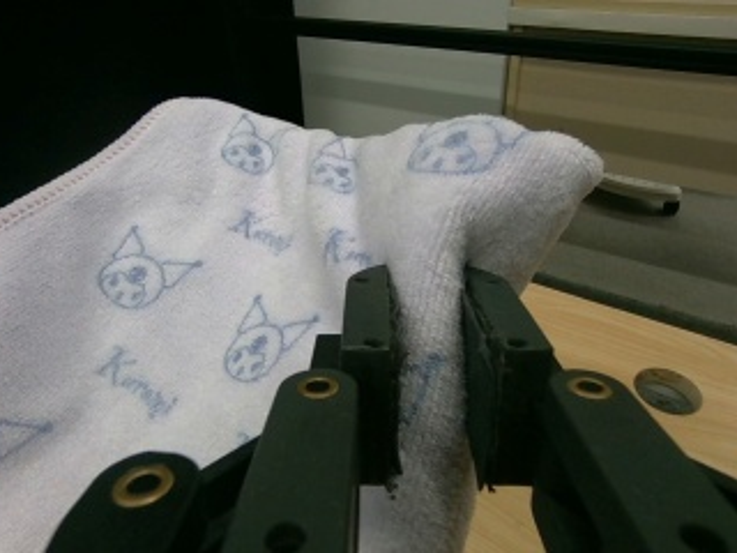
point (454, 224) camera range: 0.09 m
depth to point (563, 259): 1.53 m
point (415, 120) depth (from camera): 1.51 m
